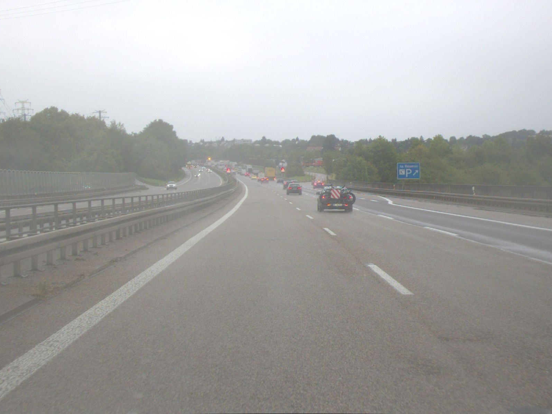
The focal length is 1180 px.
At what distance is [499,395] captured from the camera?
866 cm

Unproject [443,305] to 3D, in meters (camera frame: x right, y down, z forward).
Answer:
(2.13, 1.24, 15.01)

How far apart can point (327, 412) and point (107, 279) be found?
1099 centimetres

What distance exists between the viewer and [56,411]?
7.99 metres

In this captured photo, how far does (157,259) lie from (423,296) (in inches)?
327

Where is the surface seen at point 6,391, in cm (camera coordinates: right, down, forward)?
(-200, 136, 880)

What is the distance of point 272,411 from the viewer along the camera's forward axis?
314 inches

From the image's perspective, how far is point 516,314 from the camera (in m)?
14.2

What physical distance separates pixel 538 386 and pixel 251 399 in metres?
2.20

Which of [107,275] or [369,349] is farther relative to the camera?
[107,275]

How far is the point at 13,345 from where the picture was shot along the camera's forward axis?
1124cm

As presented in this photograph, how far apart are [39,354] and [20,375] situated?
3.78 feet

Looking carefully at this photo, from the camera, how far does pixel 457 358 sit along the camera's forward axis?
10.5 metres

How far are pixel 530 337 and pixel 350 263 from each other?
10.7 m

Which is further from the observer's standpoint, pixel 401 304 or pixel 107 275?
pixel 107 275

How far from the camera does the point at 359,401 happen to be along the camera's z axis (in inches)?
330

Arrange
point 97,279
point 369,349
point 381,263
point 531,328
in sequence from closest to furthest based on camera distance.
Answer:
point 369,349 < point 531,328 < point 97,279 < point 381,263

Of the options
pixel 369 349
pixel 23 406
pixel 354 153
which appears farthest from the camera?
pixel 354 153

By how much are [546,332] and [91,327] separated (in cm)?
480

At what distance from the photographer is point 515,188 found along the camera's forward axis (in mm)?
76269

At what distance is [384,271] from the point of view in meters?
20.6

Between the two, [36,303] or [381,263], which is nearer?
[36,303]

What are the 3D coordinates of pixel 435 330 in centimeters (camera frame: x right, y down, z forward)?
(168, 129, 1239)
